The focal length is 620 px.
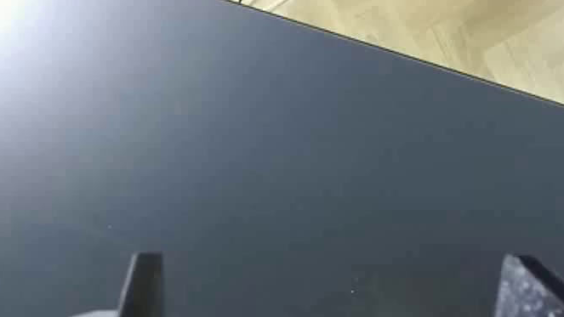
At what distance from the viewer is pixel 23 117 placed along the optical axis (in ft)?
1.860

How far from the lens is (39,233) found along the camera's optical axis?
23.38 inches

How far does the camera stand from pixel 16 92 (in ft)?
1.843

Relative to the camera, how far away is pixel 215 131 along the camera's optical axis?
0.557m

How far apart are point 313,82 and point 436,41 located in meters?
0.824

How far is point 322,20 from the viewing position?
4.279ft

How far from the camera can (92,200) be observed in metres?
0.581

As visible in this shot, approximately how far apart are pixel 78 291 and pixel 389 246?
0.308 m

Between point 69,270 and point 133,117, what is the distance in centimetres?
17.4

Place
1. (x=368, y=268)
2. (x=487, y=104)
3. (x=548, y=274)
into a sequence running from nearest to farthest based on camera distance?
1. (x=548, y=274)
2. (x=487, y=104)
3. (x=368, y=268)

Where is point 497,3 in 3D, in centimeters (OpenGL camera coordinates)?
(40.7, 29.4, -127.4)

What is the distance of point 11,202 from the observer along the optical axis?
1.931 ft

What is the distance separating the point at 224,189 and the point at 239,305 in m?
0.118

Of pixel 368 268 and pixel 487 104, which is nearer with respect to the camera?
pixel 487 104

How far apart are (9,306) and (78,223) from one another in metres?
0.128

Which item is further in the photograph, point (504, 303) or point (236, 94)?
point (236, 94)

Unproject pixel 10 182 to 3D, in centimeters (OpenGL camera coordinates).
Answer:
(-26.4, -2.3, -58.3)

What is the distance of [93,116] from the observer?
56.2 centimetres

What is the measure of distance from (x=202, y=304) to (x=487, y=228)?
0.270 m

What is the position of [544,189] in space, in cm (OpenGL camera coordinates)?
(21.8, -2.7, -54.8)

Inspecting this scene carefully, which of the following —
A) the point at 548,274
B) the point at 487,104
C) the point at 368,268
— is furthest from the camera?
the point at 368,268

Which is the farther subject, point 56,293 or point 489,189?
point 56,293

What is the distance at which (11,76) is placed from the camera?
0.558 m
